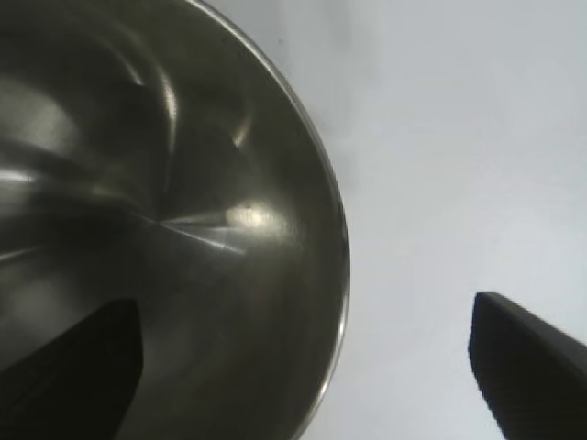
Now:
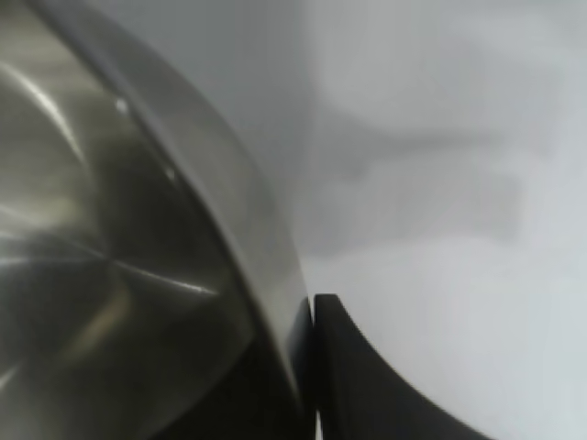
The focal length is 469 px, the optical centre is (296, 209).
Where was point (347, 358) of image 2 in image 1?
on the gripper
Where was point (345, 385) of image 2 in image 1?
on the gripper
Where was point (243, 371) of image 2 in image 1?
on the gripper
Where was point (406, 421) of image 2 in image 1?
on the gripper
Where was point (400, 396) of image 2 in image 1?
on the gripper
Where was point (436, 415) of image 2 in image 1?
on the gripper
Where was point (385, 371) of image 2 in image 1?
on the gripper
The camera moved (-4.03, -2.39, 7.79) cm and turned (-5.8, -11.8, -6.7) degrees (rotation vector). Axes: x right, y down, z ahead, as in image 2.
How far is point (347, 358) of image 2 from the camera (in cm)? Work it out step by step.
In image 1: it moves with the camera, so can't triangulate
Depth: about 8.6 cm
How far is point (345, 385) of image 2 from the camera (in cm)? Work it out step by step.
In image 1: it moves with the camera, so can't triangulate
Depth: about 7.8 cm
